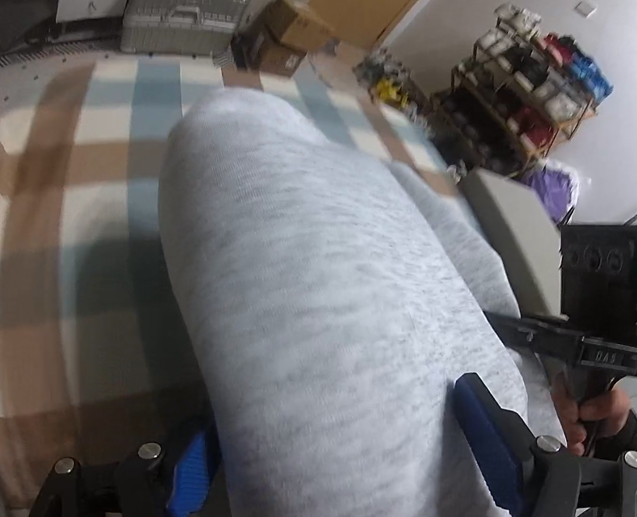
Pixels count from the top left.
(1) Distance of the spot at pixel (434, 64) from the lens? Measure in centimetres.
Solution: 188.3
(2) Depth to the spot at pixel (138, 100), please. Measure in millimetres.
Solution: 332
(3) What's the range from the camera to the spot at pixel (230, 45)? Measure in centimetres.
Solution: 111.2
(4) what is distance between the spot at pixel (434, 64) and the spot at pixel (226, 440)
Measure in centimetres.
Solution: 241.2
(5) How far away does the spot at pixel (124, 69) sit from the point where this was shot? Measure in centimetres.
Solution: 34.8
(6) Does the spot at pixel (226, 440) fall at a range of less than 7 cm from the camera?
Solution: No
